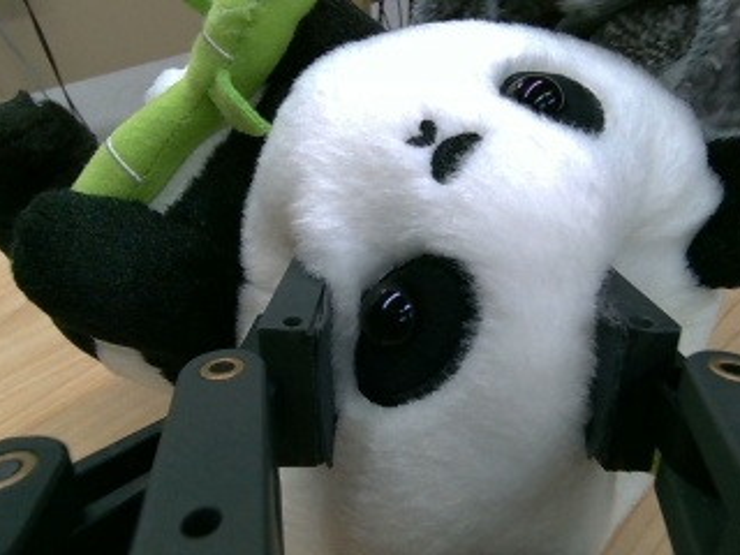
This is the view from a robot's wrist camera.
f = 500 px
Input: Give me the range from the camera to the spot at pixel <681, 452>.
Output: around 6.7 cm
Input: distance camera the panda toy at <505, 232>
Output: around 8.3 cm
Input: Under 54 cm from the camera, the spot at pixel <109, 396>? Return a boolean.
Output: true
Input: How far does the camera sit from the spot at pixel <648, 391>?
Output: around 7.5 cm
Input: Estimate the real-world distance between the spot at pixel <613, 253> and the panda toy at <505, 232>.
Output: around 2.2 cm
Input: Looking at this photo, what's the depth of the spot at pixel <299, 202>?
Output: around 9.4 cm
